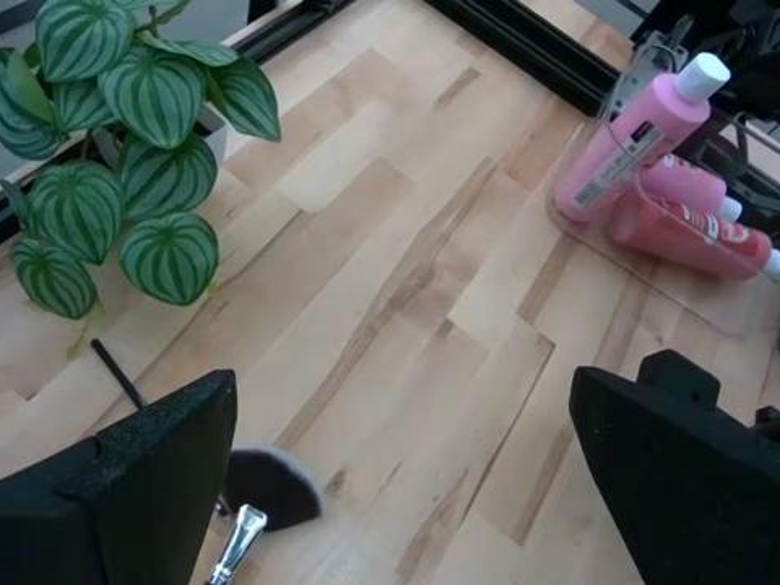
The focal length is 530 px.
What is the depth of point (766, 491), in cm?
6.1
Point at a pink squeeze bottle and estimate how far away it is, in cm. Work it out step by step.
Location: (665, 114)
Endpoints: (622, 114), (660, 157)
Apparent size = √((660 − 622)² + (157 − 114)²) = 57 px
True size ≈ 4.4 cm
Distance from the camera = focal length × true size ÷ apparent size = 530 × 4.4 ÷ 57 = 40.9 cm
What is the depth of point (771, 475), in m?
0.062
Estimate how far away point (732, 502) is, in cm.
6.6
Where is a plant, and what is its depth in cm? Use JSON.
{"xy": [112, 80], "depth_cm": 28.3}
